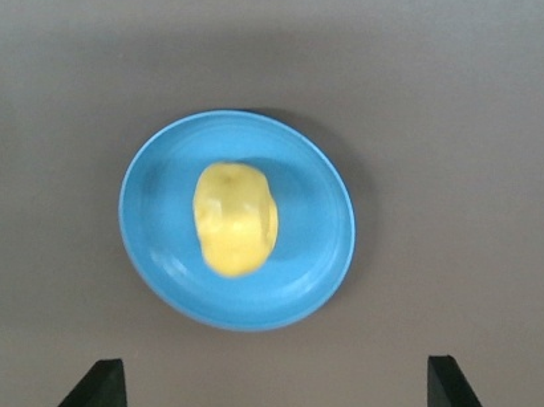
1. Find the distance between the spot at pixel 285,198 and the camera. Measure in mm. Just the number.
428
2. Which object has the greater depth, the spot at pixel 459,33 or the spot at pixel 215,106?
spot at pixel 215,106
3. From this vantage point, how far off is the blue plate located at 315,245 in mm? Just the number.
438
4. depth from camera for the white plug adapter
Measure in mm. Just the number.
not visible
